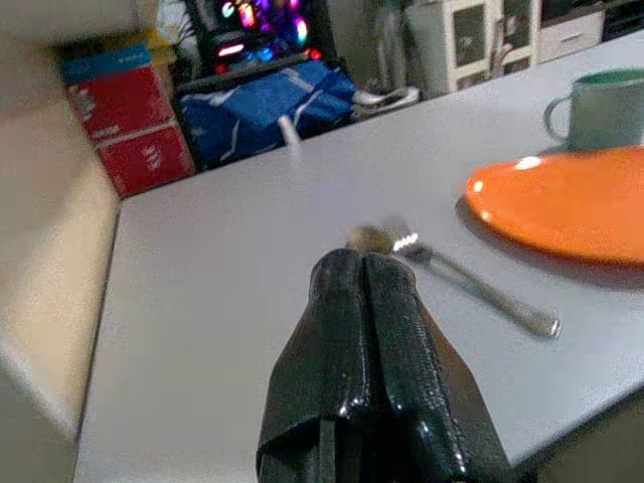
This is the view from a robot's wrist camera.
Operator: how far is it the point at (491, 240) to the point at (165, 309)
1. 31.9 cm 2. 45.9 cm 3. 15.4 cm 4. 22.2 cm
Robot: 1.
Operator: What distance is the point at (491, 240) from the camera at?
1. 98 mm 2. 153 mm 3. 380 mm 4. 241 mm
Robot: 3.
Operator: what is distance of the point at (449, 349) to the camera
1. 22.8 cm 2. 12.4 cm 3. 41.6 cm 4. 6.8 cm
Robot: 4.
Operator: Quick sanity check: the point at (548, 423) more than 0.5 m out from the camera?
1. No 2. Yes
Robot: 1.
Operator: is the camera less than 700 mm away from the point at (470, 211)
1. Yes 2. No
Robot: 1.
